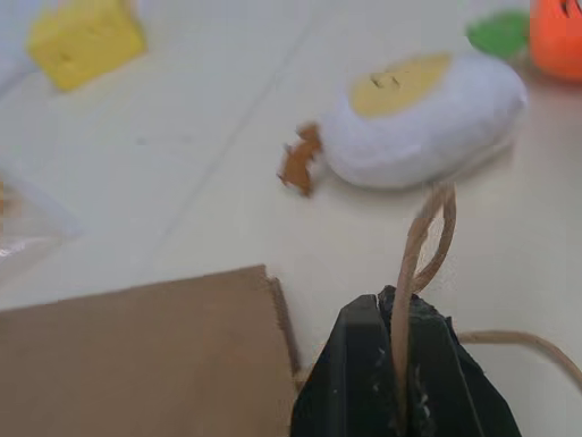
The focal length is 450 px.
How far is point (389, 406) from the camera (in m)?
0.061
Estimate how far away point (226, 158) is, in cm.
28.7
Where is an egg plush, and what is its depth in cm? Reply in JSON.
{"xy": [420, 119], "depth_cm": 18.3}
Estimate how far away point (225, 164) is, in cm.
28.4
